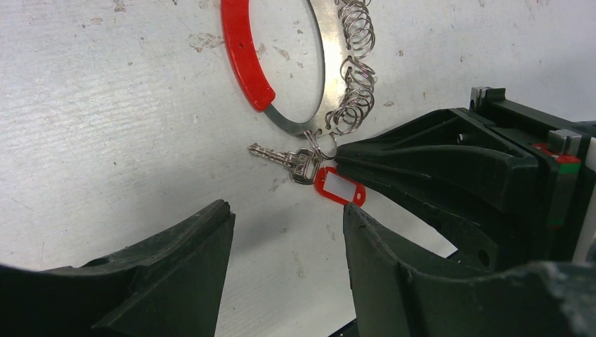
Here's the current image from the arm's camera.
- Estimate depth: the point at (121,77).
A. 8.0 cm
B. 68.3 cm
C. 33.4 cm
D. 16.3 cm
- D
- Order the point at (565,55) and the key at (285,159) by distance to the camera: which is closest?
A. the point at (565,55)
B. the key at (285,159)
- B
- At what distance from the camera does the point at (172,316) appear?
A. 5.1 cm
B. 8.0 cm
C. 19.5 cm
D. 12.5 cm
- B
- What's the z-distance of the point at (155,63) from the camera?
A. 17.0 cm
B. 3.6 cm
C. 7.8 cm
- A
